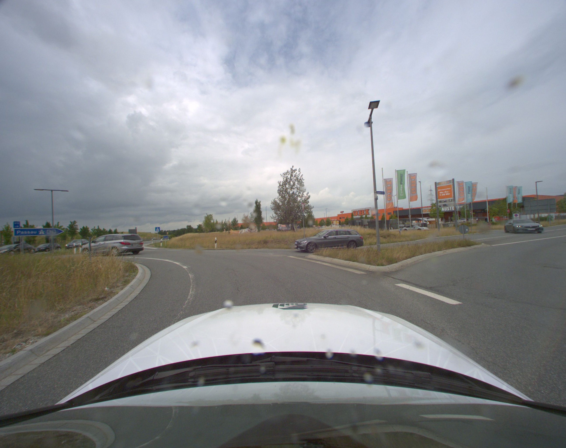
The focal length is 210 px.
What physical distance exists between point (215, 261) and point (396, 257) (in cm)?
830

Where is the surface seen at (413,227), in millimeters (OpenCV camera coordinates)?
(22056, 766, 36861)

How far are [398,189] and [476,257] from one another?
81.9 feet

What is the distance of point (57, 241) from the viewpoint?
62.5 m

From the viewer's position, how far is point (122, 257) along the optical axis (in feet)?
28.8

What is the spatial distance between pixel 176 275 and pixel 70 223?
81.7m

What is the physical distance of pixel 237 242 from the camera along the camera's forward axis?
850 inches

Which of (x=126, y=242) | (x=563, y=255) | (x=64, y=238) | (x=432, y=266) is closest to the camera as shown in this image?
(x=432, y=266)

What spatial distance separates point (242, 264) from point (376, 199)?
7.17 meters

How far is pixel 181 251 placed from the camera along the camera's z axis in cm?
1703

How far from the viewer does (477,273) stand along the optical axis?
6317mm

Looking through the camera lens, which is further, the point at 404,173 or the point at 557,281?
the point at 404,173

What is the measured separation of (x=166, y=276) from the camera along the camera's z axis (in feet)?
23.4

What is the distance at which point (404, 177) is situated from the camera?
3167 cm

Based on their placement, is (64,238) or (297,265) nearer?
(297,265)

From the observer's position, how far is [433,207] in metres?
44.5

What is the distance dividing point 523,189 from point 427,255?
7523 cm

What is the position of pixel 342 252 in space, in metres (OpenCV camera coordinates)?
(2.65, 1.42, 10.08)

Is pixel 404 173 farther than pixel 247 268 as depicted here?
Yes

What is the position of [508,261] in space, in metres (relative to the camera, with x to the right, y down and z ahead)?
(8.48, 1.48, 8.13)

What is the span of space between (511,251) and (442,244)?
9.24 feet

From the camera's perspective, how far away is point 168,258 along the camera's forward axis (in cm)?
1226

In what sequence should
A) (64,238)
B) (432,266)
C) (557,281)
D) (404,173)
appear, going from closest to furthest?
(557,281), (432,266), (404,173), (64,238)
